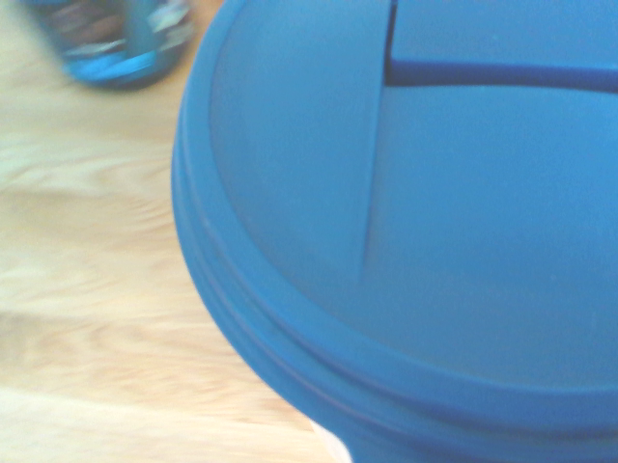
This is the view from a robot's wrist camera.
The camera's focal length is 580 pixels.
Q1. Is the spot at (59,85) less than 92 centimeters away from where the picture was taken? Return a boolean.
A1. true

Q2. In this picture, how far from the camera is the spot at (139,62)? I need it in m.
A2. 0.487 meters, roughly.

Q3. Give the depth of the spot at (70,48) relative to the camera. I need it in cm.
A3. The camera is 48.6 centimeters from the spot at (70,48).

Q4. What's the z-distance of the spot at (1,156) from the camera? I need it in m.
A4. About 0.473 meters.

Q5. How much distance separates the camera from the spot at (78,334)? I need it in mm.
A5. The camera is 394 millimeters from the spot at (78,334).

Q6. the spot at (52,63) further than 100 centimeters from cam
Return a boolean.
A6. false

